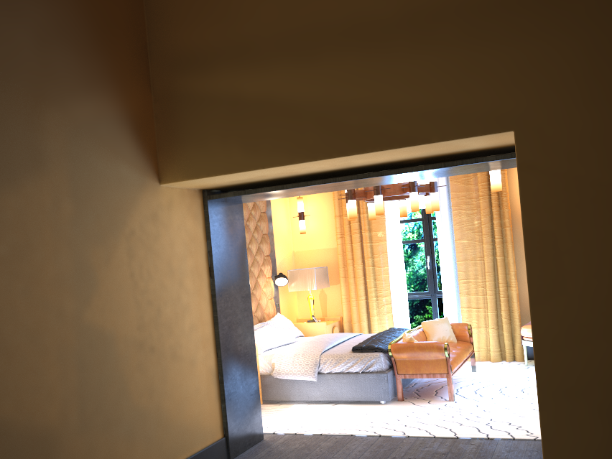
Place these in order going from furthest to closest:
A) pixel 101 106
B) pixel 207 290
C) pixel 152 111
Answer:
pixel 207 290 → pixel 152 111 → pixel 101 106

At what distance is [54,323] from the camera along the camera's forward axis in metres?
3.63

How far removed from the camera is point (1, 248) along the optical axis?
3364 mm

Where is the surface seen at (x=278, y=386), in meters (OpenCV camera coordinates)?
(-0.30, 1.71, 6.87)

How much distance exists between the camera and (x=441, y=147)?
4.08 metres

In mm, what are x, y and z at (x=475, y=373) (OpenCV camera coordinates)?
(2030, 1732, 7525)

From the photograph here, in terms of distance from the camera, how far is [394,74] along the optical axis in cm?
399

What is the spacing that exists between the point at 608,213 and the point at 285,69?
7.22 ft

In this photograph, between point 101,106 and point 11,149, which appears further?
point 101,106

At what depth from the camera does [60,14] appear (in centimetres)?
395

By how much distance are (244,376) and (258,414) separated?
41 centimetres

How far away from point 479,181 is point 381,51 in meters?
4.61

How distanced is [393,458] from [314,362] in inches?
81.8

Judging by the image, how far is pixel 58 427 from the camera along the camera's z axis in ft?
11.7

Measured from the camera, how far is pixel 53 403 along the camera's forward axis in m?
3.55

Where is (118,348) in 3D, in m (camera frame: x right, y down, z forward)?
(-1.20, 0.76, 4.08)

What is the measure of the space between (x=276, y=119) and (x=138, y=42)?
3.94 ft

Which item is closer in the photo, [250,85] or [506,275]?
[250,85]

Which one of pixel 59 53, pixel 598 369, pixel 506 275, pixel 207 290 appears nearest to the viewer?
pixel 598 369

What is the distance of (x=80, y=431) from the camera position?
3.71 meters

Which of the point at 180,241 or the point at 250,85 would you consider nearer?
the point at 250,85

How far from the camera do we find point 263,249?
8500 mm

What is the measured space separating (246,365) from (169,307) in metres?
1.13
